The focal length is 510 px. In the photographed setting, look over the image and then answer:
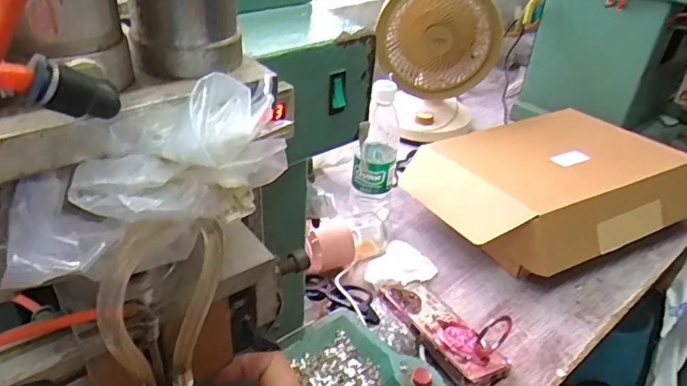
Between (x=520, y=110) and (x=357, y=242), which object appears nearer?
(x=357, y=242)

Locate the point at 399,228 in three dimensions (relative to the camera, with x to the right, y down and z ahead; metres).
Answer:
(0.091, 0.058, 0.820)

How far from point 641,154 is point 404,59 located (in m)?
0.475

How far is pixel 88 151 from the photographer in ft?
0.541

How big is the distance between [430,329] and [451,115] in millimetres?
584

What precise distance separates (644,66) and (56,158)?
40.12 inches

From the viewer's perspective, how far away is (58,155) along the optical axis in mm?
157

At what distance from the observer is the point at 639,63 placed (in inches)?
37.00

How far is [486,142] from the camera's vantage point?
1022mm

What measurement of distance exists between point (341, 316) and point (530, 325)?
27.3 cm

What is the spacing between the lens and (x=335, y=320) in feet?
1.824

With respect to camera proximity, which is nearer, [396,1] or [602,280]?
[602,280]

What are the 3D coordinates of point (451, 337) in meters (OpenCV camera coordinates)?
(0.127, 0.170, 0.599)

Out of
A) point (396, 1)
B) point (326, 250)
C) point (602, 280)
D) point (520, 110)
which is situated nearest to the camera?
point (326, 250)

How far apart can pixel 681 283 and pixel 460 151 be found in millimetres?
459

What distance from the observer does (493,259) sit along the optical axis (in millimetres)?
759

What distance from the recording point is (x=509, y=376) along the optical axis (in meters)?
0.594

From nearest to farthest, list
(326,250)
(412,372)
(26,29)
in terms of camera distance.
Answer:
(26,29) → (412,372) → (326,250)

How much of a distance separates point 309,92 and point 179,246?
0.166m

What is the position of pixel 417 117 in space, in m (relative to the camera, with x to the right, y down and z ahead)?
(0.154, -0.155, 1.048)

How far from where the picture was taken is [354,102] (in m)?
0.364

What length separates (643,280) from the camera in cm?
76.3

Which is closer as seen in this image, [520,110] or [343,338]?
[343,338]
